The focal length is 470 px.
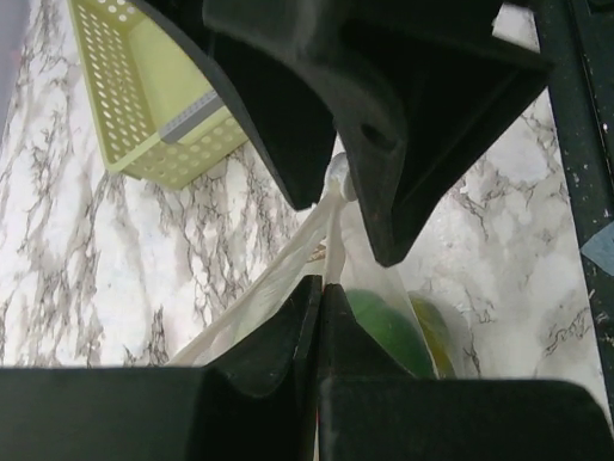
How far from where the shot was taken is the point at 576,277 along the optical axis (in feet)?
1.005

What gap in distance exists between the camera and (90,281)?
1.746 feet

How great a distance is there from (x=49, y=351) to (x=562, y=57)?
0.583m

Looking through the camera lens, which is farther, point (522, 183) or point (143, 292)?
point (143, 292)

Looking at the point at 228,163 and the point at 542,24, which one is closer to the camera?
the point at 542,24

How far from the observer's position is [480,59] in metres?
0.110

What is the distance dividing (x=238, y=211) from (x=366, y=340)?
37.7cm

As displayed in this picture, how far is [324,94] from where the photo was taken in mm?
92

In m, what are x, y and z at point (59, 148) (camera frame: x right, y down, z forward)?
(-0.322, -0.107, 0.631)

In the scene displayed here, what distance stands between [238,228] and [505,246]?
9.61 inches

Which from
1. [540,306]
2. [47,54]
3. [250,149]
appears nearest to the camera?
[540,306]

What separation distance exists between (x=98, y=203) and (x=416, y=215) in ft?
1.648

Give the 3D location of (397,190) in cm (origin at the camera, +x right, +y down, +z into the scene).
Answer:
(2.4, -1.1, 12.4)

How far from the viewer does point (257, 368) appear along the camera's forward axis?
8.0cm

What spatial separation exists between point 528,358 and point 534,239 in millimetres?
84

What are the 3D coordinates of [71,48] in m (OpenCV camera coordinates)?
(-0.335, -0.259, 0.688)

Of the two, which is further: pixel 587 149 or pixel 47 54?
pixel 47 54

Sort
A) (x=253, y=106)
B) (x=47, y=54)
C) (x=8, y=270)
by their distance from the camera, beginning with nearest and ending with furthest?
(x=253, y=106) → (x=8, y=270) → (x=47, y=54)

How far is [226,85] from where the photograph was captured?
0.132m

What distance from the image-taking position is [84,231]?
561mm

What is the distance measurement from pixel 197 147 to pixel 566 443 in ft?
1.480

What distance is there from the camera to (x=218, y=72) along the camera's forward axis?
12.7 cm

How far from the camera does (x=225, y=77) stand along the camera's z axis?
127 millimetres
